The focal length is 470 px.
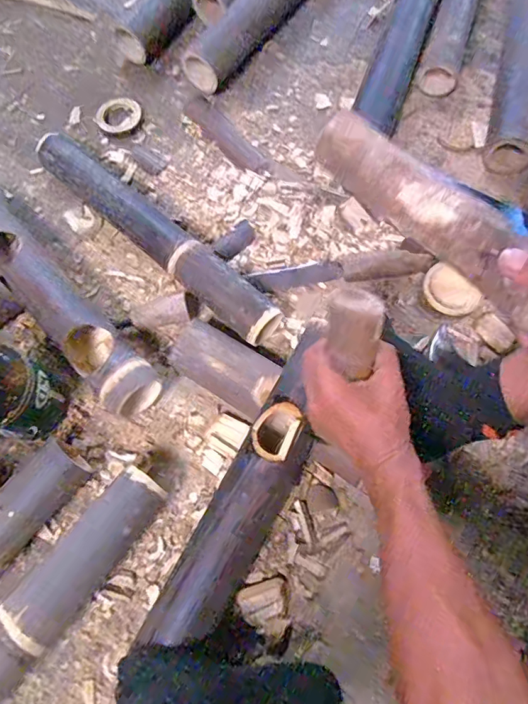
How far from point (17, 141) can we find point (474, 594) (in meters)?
0.912

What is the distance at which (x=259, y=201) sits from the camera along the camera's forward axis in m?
0.747

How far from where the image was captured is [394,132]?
82.0cm

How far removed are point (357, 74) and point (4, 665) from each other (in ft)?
3.371

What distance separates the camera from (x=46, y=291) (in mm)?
621

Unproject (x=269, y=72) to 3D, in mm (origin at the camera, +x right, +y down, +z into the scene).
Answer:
(10, -506, 851)

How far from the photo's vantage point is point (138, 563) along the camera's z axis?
0.571m

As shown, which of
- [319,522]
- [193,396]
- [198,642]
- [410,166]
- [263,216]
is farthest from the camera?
[263,216]

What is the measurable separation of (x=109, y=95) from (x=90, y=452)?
0.628m

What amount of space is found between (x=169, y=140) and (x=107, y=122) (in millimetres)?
109

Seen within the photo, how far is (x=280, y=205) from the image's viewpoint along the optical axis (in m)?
0.746

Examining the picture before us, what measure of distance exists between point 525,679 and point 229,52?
97.3cm

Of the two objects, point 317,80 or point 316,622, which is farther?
point 317,80

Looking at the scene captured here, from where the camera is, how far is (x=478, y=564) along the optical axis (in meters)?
0.350

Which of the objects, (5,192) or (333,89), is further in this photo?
(333,89)

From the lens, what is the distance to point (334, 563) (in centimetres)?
57.3

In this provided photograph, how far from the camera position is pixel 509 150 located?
761mm

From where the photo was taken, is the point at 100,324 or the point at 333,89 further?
the point at 333,89

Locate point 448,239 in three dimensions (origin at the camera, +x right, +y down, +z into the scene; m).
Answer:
(0.141, -0.086, 0.358)

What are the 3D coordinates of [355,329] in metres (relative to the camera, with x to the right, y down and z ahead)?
(0.087, -0.022, 0.448)

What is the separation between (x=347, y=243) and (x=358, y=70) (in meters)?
0.371

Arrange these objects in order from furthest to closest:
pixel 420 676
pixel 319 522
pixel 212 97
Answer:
pixel 212 97, pixel 319 522, pixel 420 676

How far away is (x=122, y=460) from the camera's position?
24.09 inches
